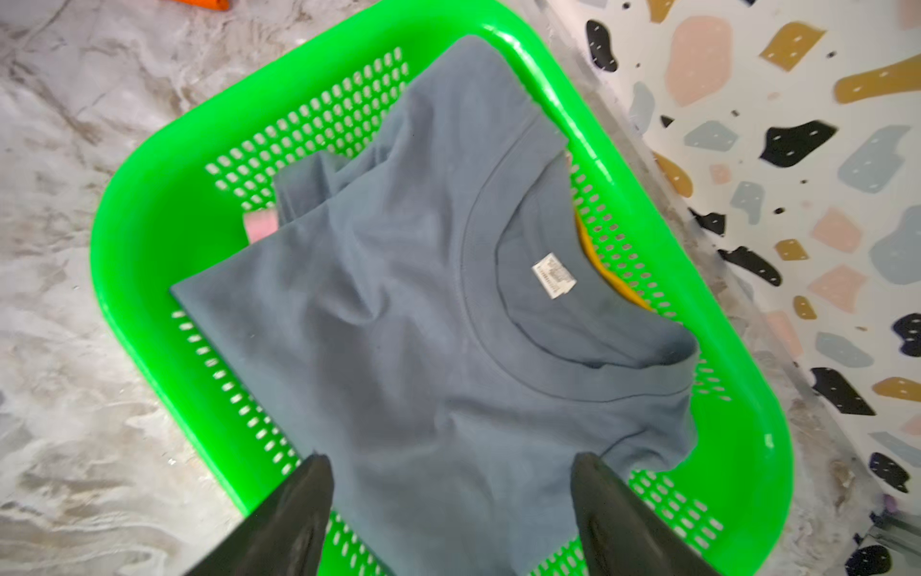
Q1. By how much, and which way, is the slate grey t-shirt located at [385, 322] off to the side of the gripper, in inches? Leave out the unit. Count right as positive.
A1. -1.7

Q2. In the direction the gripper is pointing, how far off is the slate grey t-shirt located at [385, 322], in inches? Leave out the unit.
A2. 4.1

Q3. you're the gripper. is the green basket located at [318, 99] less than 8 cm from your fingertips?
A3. no

